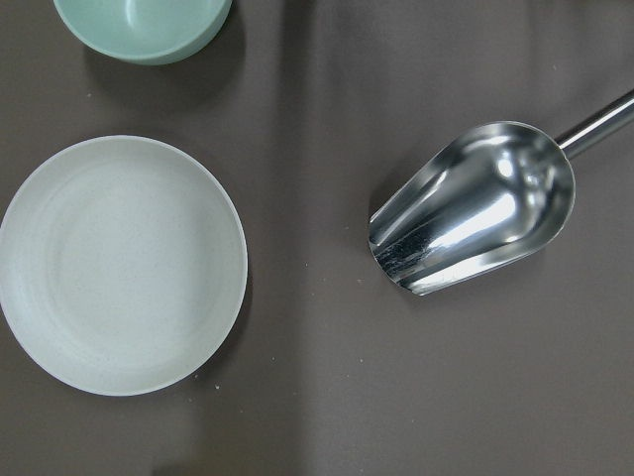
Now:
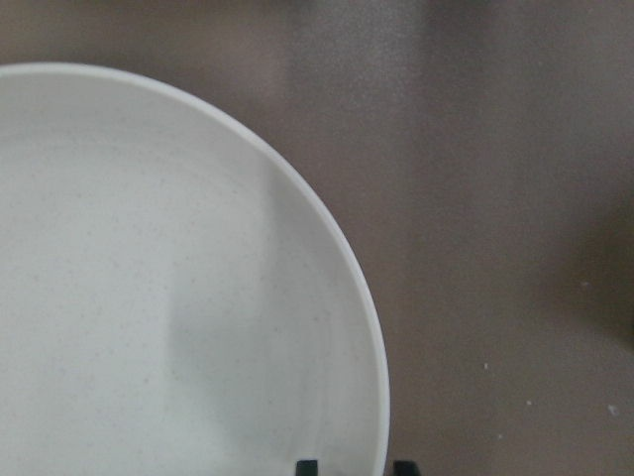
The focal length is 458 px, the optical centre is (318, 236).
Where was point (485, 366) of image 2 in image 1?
[306, 264]
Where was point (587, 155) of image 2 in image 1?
[348, 171]
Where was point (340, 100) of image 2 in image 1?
[241, 149]
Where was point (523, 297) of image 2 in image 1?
[322, 233]
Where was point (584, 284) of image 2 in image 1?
[347, 227]
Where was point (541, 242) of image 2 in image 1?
[329, 210]
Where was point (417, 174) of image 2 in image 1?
[276, 181]
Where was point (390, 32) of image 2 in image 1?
[263, 118]
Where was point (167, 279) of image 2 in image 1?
[167, 231]
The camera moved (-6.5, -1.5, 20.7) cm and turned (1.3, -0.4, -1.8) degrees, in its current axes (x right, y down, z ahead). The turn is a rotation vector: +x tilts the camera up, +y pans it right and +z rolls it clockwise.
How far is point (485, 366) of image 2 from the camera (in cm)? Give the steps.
In image 1: (306, 264)
Lens distortion: small
Corrected for the turn = (306, 264) rotated by (-1.3, 0.4, 1.8) degrees = (308, 274)
Shift in x = 308 - 485 = -177 px
Pixels from centre = 308 - 318 = -10 px
Depth = (focal length * move right - pixels from centre * move ahead) / shift = (458 * (-6.5) - (-10) * 20.7) / (-177) = (-2977 - (-207)) / (-177) = -2770 / (-177) = 15.6 cm
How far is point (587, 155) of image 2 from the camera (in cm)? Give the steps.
In image 1: (348, 171)
Lens distortion: small
Corrected for the turn = (348, 171) rotated by (-1.3, 0.4, 1.8) degrees = (353, 183)
Shift in x = 353 - 587 = -234 px
Pixels from centre = 353 - 318 = 35 px
Depth = (focal length * move right - pixels from centre * move ahead) / shift = (458 * (-6.5) - 35 * 20.7) / (-234) = (-2977 - 724.5) / (-234) = -3701.5 / (-234) = 15.8 cm
